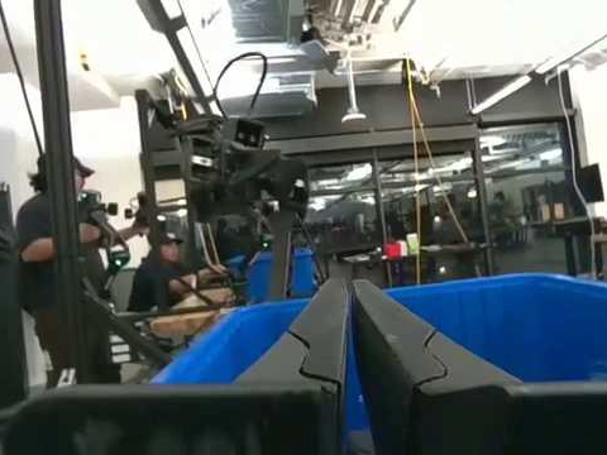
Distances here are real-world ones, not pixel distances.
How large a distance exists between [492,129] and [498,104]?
348 millimetres

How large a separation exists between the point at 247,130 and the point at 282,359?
52.3cm

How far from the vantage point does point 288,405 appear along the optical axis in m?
0.04

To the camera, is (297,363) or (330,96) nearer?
(297,363)

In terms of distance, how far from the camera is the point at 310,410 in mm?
36

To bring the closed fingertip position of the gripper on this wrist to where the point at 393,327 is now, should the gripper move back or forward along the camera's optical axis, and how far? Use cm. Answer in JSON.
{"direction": "back", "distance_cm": 3.2}

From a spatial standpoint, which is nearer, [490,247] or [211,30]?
[211,30]

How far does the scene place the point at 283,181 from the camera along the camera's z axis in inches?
21.10

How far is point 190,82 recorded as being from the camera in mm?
3218

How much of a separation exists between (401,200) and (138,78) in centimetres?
338.6

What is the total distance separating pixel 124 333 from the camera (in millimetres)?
745

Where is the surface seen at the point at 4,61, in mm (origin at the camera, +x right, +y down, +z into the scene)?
(-2597, -1446, 3660)

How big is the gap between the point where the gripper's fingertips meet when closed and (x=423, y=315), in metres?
0.49

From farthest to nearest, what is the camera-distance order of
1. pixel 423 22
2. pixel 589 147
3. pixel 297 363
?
pixel 589 147 > pixel 423 22 > pixel 297 363

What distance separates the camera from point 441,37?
4.25 metres

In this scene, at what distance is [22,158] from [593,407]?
4.41 metres

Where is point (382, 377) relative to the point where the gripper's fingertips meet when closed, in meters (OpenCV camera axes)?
(0.000, 0.010, -0.033)

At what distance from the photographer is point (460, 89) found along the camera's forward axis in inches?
215.43

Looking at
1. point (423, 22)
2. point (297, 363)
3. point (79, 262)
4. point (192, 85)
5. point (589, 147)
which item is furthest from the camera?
point (589, 147)

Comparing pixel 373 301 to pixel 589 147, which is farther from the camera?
pixel 589 147

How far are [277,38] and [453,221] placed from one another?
3119mm

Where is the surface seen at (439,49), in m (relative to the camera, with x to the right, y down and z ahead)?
(1.528, -1.993, 4.551)

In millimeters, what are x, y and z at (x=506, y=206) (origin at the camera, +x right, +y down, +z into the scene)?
(2626, -270, 5228)

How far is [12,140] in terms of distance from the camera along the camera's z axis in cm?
364.5

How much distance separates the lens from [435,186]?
531.3cm

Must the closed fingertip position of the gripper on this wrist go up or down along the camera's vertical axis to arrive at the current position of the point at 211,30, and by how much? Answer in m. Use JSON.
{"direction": "up", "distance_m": 1.661}

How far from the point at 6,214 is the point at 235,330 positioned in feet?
12.30
